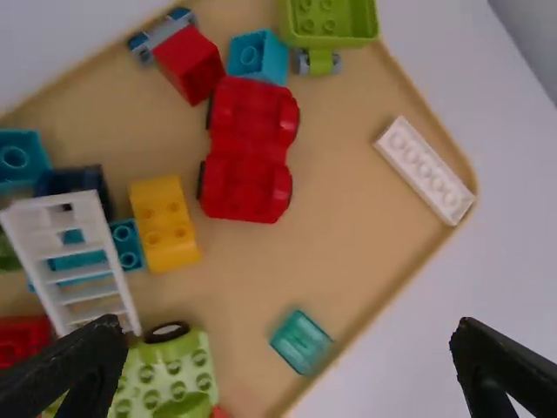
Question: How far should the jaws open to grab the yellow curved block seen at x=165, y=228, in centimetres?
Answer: 3.1 cm

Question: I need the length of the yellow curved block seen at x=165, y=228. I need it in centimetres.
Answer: 6.1 cm

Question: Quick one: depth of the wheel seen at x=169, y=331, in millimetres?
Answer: 220 mm

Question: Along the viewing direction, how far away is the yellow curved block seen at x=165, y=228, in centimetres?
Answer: 21.3 cm

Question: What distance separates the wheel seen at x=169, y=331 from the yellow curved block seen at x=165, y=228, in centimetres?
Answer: 6.8 cm

